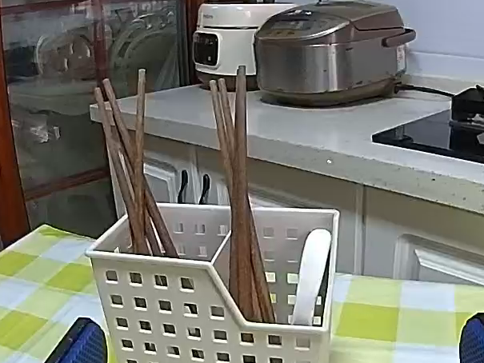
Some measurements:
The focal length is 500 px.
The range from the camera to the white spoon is 33.1 cm.
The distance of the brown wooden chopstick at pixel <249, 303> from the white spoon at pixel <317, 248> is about 5.9 cm.
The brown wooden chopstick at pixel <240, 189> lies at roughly 33.9 cm from the camera.
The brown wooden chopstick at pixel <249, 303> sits 32.3 cm from the camera.
